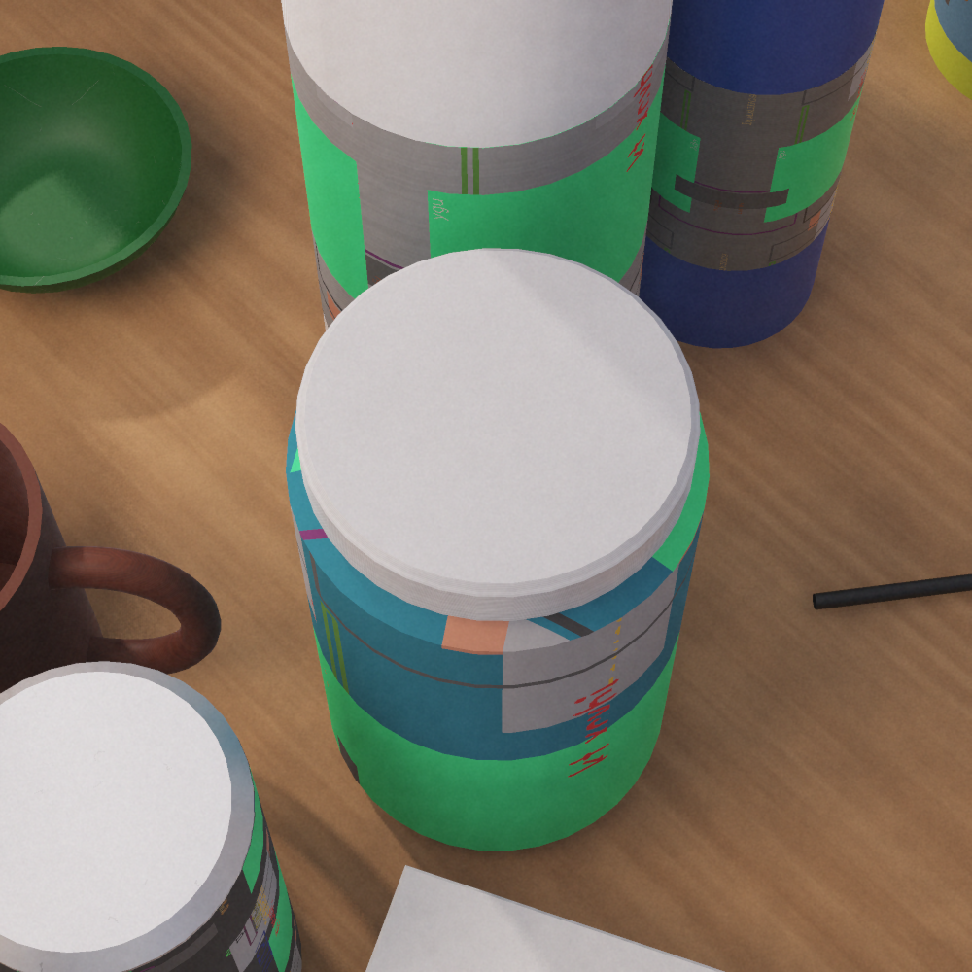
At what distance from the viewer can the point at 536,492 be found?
0.394 m

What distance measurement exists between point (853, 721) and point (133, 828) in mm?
219

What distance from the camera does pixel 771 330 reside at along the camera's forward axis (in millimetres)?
588

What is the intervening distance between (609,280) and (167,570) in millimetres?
131

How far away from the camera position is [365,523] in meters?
0.391

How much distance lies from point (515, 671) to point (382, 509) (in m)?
0.045

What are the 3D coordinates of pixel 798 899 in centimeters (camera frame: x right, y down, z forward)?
(8.0, 10.5, 51.0)

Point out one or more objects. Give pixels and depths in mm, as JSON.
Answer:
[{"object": "mug", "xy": [64, 612], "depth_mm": 488}]

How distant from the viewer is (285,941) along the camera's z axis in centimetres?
46.1

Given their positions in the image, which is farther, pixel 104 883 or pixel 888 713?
pixel 888 713

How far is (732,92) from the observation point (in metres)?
0.489

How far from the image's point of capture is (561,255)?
474 mm

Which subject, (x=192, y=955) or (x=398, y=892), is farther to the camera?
(x=398, y=892)

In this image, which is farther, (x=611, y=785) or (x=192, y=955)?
(x=611, y=785)

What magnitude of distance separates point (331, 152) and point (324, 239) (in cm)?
4.6

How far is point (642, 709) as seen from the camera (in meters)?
0.468

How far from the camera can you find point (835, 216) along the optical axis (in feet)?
2.007

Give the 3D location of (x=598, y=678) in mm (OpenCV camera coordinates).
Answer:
(24, 41, 426)
